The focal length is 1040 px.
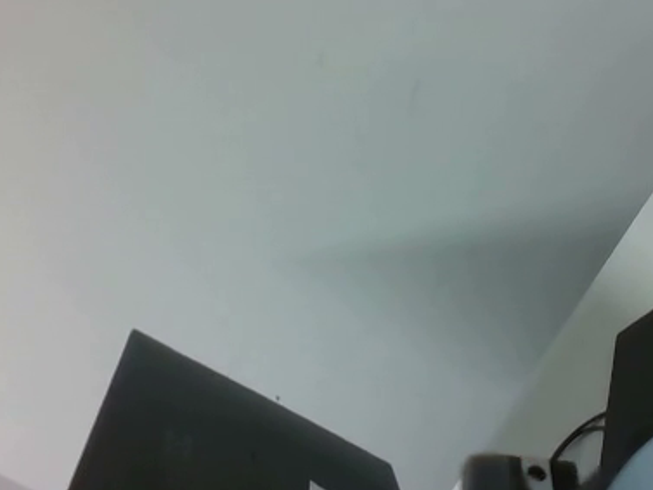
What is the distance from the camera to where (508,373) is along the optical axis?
1.106 metres

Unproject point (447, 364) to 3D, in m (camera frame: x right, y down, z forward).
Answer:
(0.128, 0.126, 1.097)

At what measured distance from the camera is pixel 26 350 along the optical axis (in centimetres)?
106.3

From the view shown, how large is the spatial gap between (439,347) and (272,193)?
0.241 m

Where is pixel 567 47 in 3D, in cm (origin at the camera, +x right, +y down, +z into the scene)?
(23.2, -19.1, 100.3)

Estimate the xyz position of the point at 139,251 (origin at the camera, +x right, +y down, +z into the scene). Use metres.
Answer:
(-0.183, 0.007, 1.039)

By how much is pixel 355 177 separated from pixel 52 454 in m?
0.426

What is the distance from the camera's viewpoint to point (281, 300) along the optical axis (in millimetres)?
1064

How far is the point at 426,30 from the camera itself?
0.991 meters

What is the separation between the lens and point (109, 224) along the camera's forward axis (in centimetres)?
102.9

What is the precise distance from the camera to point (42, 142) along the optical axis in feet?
3.282

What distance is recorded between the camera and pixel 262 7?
0.975 metres

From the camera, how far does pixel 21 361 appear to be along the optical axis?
106.6 cm

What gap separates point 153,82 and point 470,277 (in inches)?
14.57

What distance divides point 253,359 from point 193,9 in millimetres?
356

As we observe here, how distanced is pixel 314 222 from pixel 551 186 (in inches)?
9.53

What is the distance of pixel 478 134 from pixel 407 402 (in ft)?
0.972

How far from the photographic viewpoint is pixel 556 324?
1.091 metres
